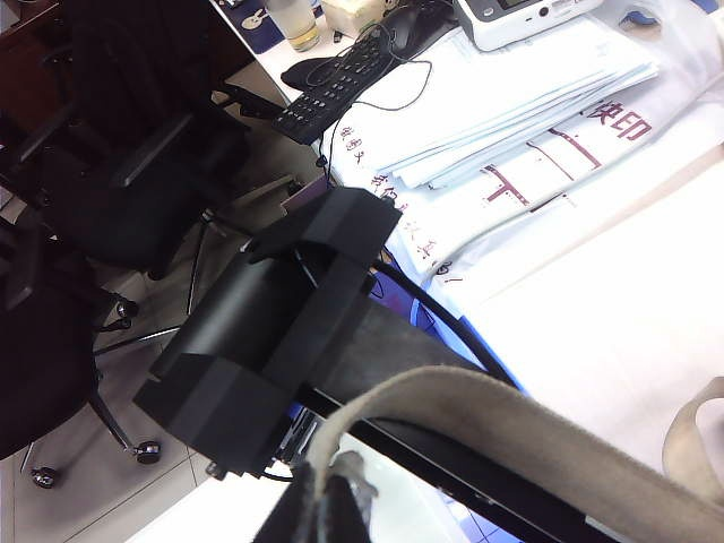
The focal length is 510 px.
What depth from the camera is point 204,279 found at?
1.85 metres

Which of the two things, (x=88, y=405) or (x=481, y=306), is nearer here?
(x=481, y=306)

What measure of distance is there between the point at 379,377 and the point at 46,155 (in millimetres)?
1878

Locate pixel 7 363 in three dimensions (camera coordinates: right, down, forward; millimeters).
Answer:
(-911, 237, 1300)

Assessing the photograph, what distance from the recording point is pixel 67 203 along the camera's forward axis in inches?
62.86

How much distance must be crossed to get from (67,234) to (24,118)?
1205 millimetres

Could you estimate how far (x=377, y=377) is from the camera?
0.469 ft

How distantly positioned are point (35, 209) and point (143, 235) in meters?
1.45

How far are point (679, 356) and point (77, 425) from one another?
1.83m

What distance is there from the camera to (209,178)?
4.670ft

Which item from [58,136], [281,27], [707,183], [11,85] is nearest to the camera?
[707,183]

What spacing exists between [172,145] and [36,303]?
577mm

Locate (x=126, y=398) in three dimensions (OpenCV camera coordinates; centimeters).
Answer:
(-80.3, 42.7, 171.2)

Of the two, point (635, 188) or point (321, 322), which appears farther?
point (635, 188)

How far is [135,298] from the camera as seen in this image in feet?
6.45

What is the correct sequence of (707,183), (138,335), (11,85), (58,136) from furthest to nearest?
(11,85), (138,335), (58,136), (707,183)

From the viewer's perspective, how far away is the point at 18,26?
6.950 feet

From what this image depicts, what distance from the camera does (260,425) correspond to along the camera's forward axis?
0.421 feet

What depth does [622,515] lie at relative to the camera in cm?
14.7

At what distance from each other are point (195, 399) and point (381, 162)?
55.3cm

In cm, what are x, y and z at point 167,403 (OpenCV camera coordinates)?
(-5.5, 3.7, 14.2)

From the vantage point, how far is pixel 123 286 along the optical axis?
2029 mm

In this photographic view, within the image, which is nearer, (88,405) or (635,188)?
(635,188)
